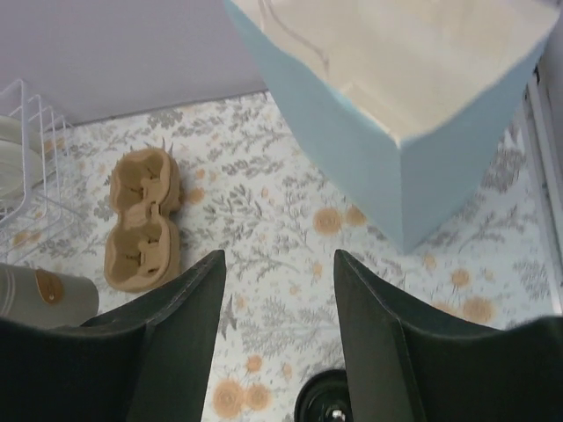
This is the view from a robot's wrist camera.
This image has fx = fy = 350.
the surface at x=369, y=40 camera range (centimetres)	21
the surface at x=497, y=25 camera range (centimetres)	19
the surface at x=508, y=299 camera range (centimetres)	38
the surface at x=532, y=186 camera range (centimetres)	40
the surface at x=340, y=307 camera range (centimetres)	13
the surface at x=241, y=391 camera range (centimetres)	44
